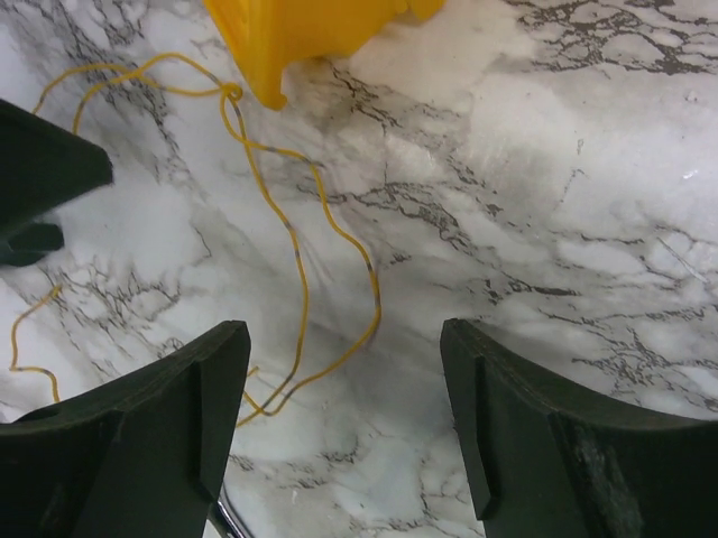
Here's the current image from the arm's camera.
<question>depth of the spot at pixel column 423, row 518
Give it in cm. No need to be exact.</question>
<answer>17</answer>
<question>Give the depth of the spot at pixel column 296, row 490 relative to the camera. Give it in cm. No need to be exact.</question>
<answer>19</answer>
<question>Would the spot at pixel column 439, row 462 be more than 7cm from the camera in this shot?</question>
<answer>yes</answer>
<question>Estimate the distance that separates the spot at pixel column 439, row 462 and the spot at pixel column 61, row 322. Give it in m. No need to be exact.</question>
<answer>0.20</answer>
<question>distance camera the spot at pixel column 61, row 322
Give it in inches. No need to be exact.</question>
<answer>9</answer>
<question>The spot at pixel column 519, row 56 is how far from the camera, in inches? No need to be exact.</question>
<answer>5</answer>
